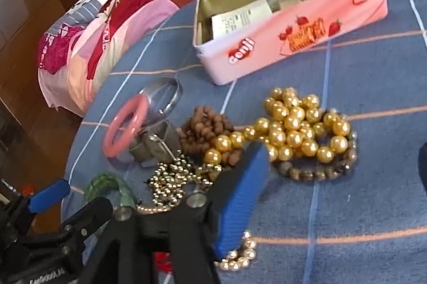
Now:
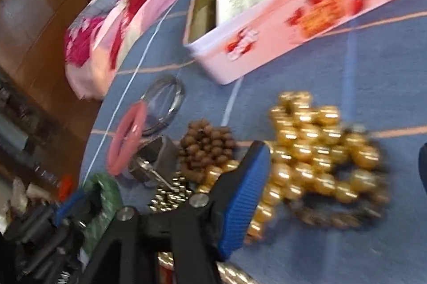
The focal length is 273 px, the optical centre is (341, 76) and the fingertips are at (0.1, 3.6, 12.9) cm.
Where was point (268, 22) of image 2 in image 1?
[263, 36]
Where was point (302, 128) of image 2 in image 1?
[293, 109]
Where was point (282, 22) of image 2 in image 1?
[275, 36]
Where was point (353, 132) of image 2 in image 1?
[331, 112]
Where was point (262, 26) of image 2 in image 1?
[258, 38]
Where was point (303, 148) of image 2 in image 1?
[294, 121]
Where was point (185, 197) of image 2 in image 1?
[185, 172]
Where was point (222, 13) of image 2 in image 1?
[216, 30]
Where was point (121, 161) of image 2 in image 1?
[122, 143]
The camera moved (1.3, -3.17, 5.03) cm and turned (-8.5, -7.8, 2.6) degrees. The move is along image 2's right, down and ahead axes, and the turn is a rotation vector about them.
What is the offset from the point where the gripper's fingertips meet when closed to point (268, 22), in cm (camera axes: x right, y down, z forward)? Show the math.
In image 1: (263, 36)
Lens distortion: small
With the camera's turn undone = (263, 36) rotated by (8.5, 7.8, -2.6) degrees = (298, -2)
Shift in x = 298 - 268 = 30 px
Pixels from centre = 298 - 341 = -43 px
Depth = (focal length * move right - pixels from centre * move ahead) / shift = (273 * 1.3 - (-43) * 5.03) / 30 = (354.9 - (-216.29)) / 30 = 571.19 / 30 = 19.0 cm
Right of the camera: about -5.3 cm
Down from the camera: about -3.9 cm
From the fingertips = (right, down, depth) - fingertips = (-5.3, -3.9, 19.0) - (0.1, 3.6, 12.9) = (-5.4, -7.5, 6.1) cm
Between the fingers? no
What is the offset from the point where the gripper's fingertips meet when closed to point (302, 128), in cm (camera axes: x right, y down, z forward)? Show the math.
In image 1: (293, 109)
Lens distortion: small
With the camera's turn undone = (293, 109) rotated by (8.5, 7.8, -2.6) degrees = (332, 69)
Shift in y = 69 - 128 = -59 px
Pixels from centre = 69 - 76 = -7 px
Depth = (focal length * move down - pixels from centre * move ahead) / shift = (273 * (-3.17) - (-7) * 5.03) / (-59) = (-865.41 - (-35.21)) / (-59) = -830.2 / (-59) = 14.1 cm
Right of the camera = (x - centre x) * depth / focal length = (302 - 341) * 14.1 / 273 = -2.0 cm
Down from the camera = (y - centre y) * depth / focal length = (128 - 76) * 14.1 / 273 = 2.7 cm
From the fingertips = (right, down, depth) - fingertips = (-2.0, 2.7, 14.1) - (0.1, 3.6, 12.9) = (-2.1, -0.9, 1.2) cm
Between the fingers? maybe
